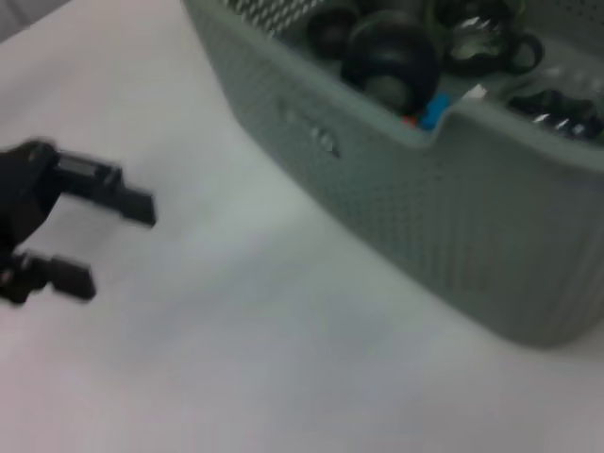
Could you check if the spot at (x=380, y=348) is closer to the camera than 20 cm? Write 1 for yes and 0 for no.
0
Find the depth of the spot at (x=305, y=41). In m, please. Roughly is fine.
0.54 m
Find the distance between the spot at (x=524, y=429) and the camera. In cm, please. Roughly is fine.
33 cm
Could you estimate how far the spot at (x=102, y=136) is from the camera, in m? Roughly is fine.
0.53 m
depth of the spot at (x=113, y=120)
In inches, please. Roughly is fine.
21 in
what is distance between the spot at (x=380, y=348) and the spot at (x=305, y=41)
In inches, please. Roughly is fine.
12 in
